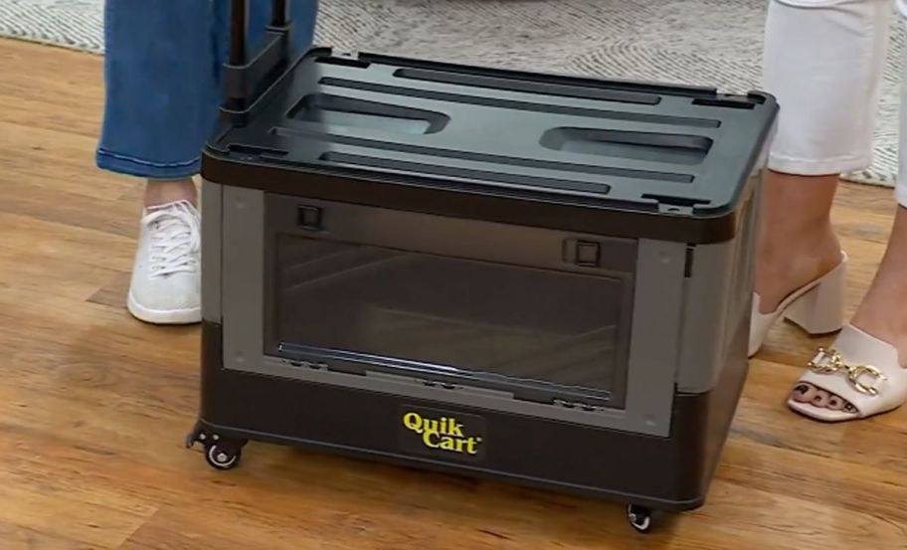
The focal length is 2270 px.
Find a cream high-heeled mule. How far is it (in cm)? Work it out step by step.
Pixel: (806, 307)
Endpoints: (750, 335), (843, 288)
Apparent span = √((843 − 750)² + (335 − 288)²) = 104 px
Actual span ≈ 11.7 cm
Distance = focal length × actual span / apparent span = 2270 × 11.7 / 104 = 255.4 cm
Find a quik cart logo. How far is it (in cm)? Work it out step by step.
Pixel: (443, 434)
Endpoints: (401, 426), (483, 442)
Apparent span = √((483 − 401)² + (442 − 426)²) = 84 px
Actual span ≈ 8.0 cm
Distance = focal length × actual span / apparent span = 2270 × 8.0 / 84 = 216.2 cm
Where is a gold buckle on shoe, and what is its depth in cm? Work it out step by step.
Pixel: (850, 370)
Endpoints: (814, 359), (886, 379)
Apparent span = √((886 − 814)² + (379 − 359)²) = 75 px
Actual span ≈ 8.0 cm
Distance = focal length × actual span / apparent span = 2270 × 8.0 / 75 = 242.1 cm
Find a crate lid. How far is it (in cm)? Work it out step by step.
Pixel: (501, 140)
Endpoints: (227, 124), (764, 156)
Apparent span = √((764 − 227)² + (156 − 124)²) = 538 px
Actual span ≈ 51.8 cm
Distance = focal length × actual span / apparent span = 2270 × 51.8 / 538 = 218.6 cm
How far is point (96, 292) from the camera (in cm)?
258.6
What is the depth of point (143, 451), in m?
2.308
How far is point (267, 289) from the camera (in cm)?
216.8
